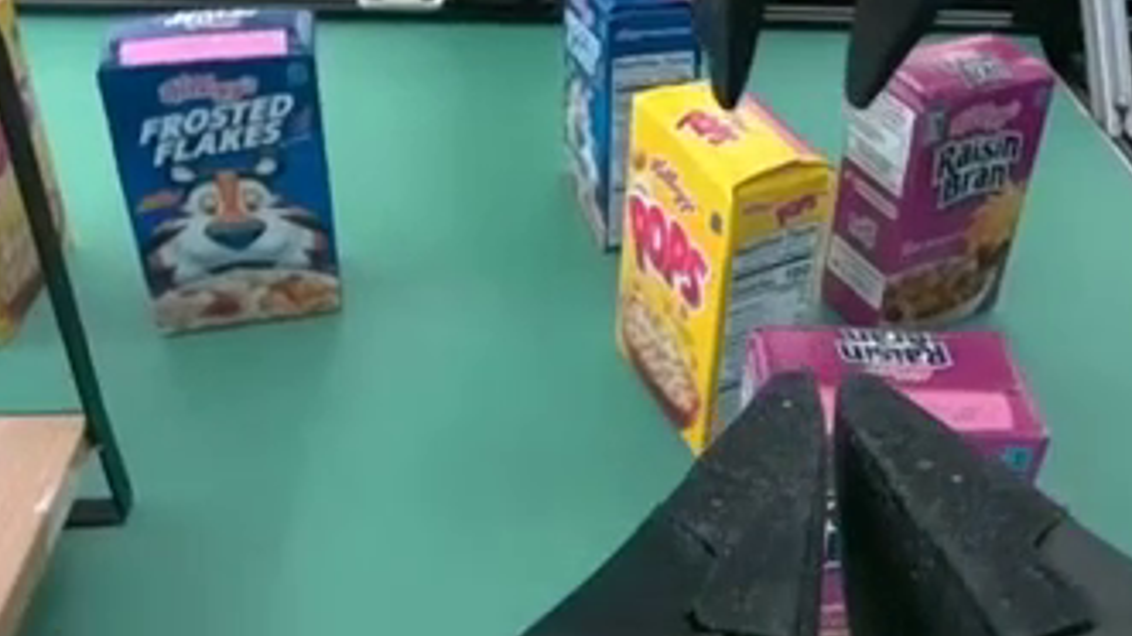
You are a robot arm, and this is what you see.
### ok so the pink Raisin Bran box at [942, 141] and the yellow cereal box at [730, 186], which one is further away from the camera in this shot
The pink Raisin Bran box is more distant.

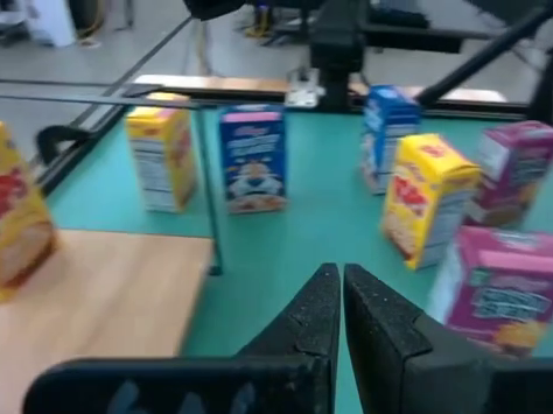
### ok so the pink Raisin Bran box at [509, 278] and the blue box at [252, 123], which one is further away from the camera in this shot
The blue box is more distant.

